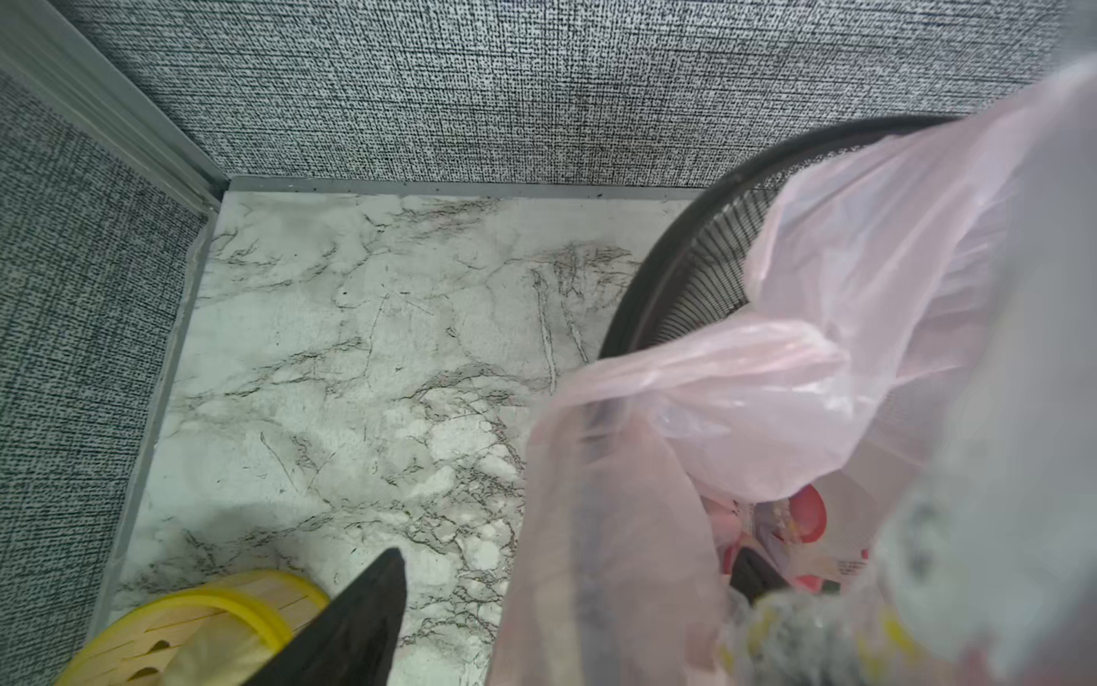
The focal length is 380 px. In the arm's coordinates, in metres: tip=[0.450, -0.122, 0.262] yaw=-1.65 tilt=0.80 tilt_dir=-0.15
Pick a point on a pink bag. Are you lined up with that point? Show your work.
Pink bag: at (828, 375)
Going straight down, the gripper lands at: (540, 510)
Offset right in the image ≈ 0.050 m
Offset up in the image ≈ 0.038 m
Image right, in the arm's axes = (cos(yaw), sin(yaw)) = (cos(-1.65), sin(-1.65)) = (-0.079, -0.997)
Image up, in the arm's axes = (-sin(yaw), cos(yaw)) = (0.997, -0.079)
Move = offset right × image right + offset up × image up = 0.050 × (-0.079, -0.997) + 0.038 × (0.997, -0.079) = (0.034, -0.053) m
Goal = tip + move = (0.450, -0.122) + (0.034, -0.053) = (0.484, -0.175) m
Distance to move = √(0.034² + (-0.053)²) = 0.063 m
Lined up (within 0.02 m)? 0.063 ≥ 0.02, so no
